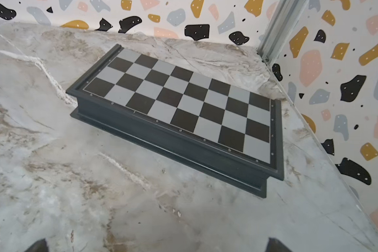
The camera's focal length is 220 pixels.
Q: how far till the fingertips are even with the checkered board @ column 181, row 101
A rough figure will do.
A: approximately 19 centimetres
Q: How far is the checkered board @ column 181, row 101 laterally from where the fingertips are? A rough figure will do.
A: 3 centimetres to the right
